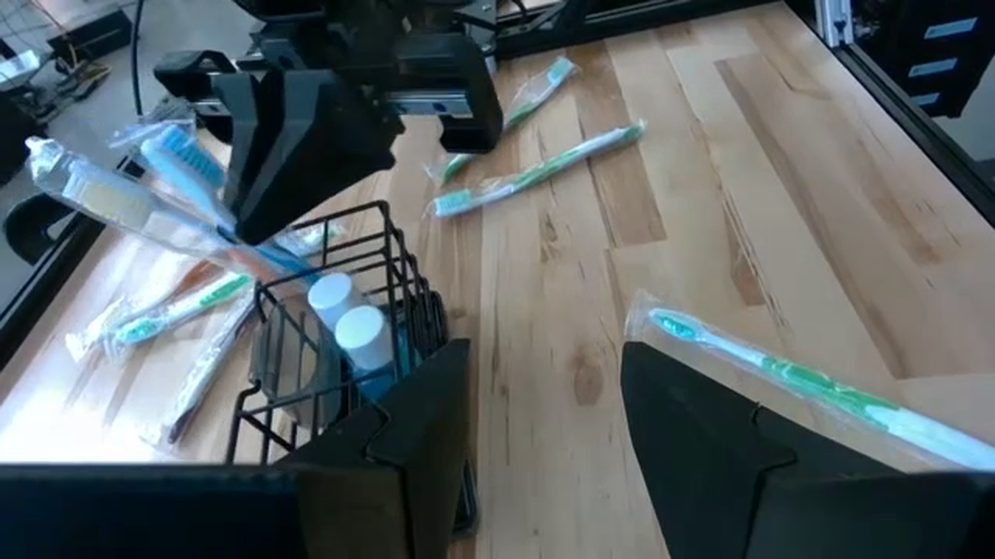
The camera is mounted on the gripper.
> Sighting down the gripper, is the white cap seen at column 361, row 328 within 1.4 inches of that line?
No
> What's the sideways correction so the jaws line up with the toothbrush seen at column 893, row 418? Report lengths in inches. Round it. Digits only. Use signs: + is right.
7
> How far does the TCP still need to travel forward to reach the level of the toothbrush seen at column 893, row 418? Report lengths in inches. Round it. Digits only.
4
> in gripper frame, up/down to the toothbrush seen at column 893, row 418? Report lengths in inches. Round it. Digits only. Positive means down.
3
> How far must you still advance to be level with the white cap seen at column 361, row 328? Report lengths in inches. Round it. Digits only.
4
